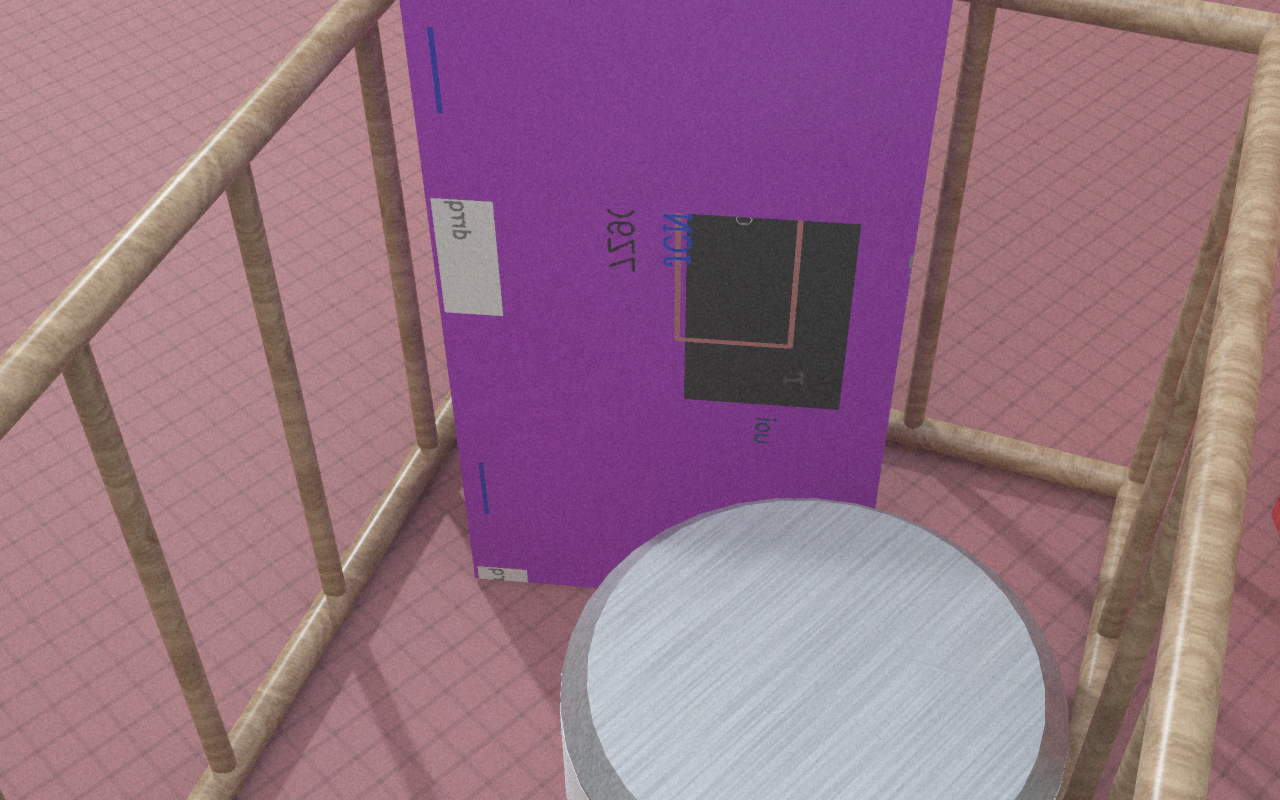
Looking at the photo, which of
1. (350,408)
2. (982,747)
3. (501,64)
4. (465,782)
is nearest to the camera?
(982,747)

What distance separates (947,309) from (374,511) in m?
0.17

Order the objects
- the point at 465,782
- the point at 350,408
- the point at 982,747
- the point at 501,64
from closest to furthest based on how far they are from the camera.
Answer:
the point at 982,747 → the point at 501,64 → the point at 465,782 → the point at 350,408

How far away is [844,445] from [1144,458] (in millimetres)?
93

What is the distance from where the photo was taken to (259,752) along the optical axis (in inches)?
13.34

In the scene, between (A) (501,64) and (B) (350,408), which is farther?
(B) (350,408)

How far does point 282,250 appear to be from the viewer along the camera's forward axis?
46.6 cm

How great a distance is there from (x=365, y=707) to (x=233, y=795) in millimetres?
35

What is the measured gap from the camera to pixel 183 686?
30.8 centimetres

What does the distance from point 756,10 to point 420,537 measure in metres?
0.18

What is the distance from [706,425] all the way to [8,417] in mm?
148

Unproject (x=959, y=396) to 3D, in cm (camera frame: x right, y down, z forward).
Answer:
(8.6, -0.1, 42.1)

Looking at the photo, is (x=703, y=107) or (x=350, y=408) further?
(x=350, y=408)

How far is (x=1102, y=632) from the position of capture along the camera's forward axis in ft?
1.16

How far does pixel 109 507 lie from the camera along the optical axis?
395 mm

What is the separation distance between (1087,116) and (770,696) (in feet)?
1.12

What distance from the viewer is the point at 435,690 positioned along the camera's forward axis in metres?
0.36

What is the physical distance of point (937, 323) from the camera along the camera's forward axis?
0.38m

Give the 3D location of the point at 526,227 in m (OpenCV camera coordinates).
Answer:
(-0.022, -0.033, 0.298)

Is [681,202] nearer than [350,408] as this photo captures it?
Yes

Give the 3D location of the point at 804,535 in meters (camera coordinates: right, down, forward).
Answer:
(0.026, 0.021, 0.245)

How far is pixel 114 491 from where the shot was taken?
26.6 centimetres

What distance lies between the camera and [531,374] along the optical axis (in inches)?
12.83
